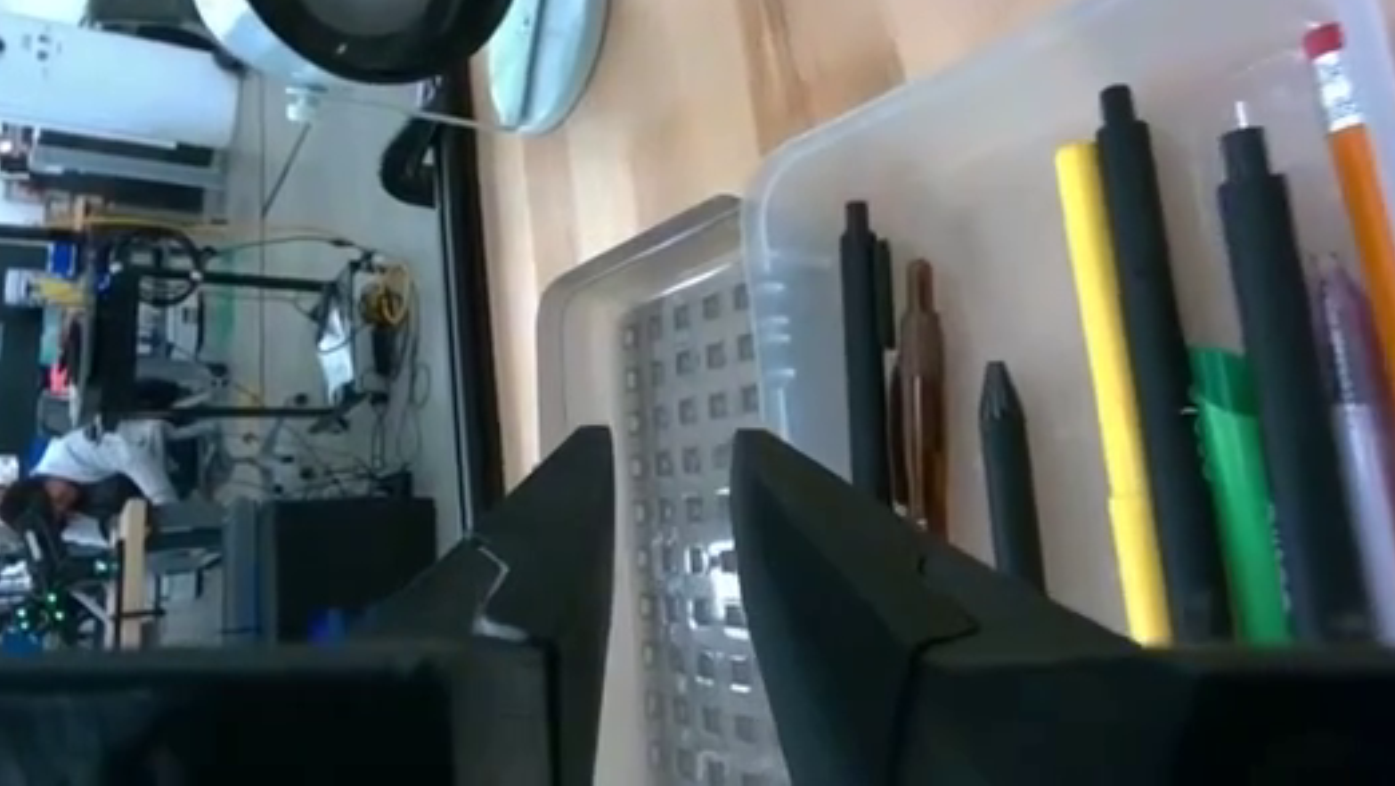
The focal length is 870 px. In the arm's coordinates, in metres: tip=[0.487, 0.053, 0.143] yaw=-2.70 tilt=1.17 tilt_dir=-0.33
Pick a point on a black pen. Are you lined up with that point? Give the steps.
Black pen: pixel (1187, 541)
Going straight down, the gripper lands at: (1168, 515)
Offset right in the picture: about 0.002 m
Offset up in the picture: about -0.004 m
Picture right, in the arm's axes = (cos(yaw), sin(yaw)) = (cos(-2.70), sin(-2.70)) = (-0.904, -0.427)
Picture up, in the arm's axes = (-sin(yaw), cos(yaw)) = (0.427, -0.904)
Move = offset right * picture right + offset up * picture up = 0.002 * (-0.904, -0.427) + (-0.004) * (0.427, -0.904) = (-0.004, 0.003) m
New position = tip + move = (0.487, 0.053) + (-0.004, 0.003) = (0.483, 0.056) m
Distance to move = sqrt((-0.004)^2 + 0.003^2) = 0.005 m
Lined up (within 0.02 m)? 0.005 < 0.02, so yes
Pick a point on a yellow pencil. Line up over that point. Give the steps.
Yellow pencil: pixel (1075, 159)
Going straight down, the gripper lands at: (1168, 515)
Offset right in the picture: about 0.001 m
Offset up in the picture: about 0.076 m
Picture right, in the arm's axes = (cos(yaw), sin(yaw)) = (cos(-2.70), sin(-2.70)) = (-0.904, -0.427)
Picture up, in the arm's axes = (-sin(yaw), cos(yaw)) = (0.427, -0.904)
Move = offset right * picture right + offset up * picture up = 0.001 * (-0.904, -0.427) + 0.076 * (0.427, -0.904) = (0.032, -0.069) m
New position = tip + move = (0.487, 0.053) + (0.032, -0.069) = (0.519, -0.016) m
Distance to move = sqrt(0.032^2 + (-0.069)^2) = 0.076 m
Already lined up (within 0.02 m)? 0.076 >= 0.02, so no
